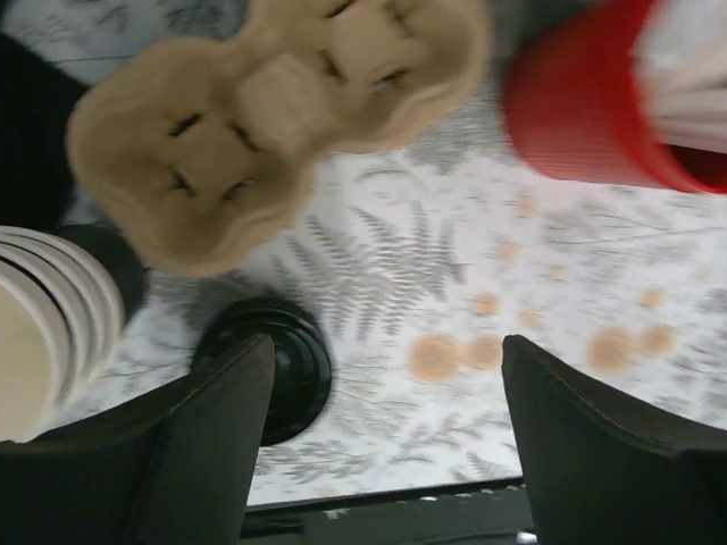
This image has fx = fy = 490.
[INFO] line length the surface at (x=523, y=28) to the surface at (x=169, y=368) (millimetres): 337
[INFO] measured depth of the surface at (x=166, y=435) (millimetres): 82
[INFO] the surface at (x=169, y=368) distance from viewpoint (millimetres): 354
